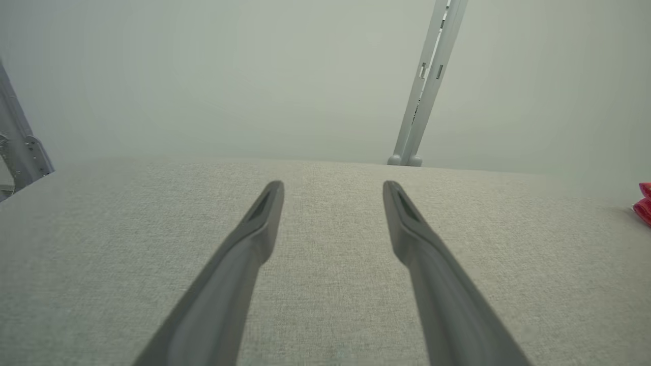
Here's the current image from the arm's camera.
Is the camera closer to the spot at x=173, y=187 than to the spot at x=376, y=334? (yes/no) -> no
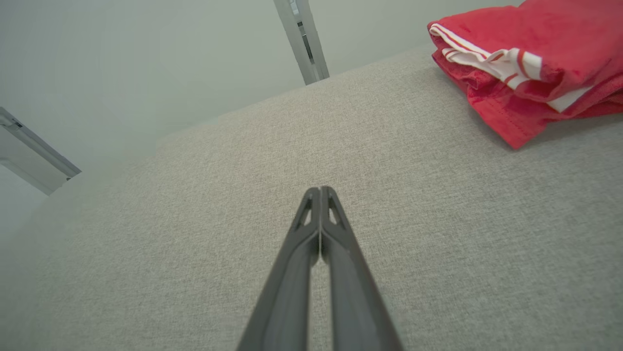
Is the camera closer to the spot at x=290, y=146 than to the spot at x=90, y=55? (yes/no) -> yes
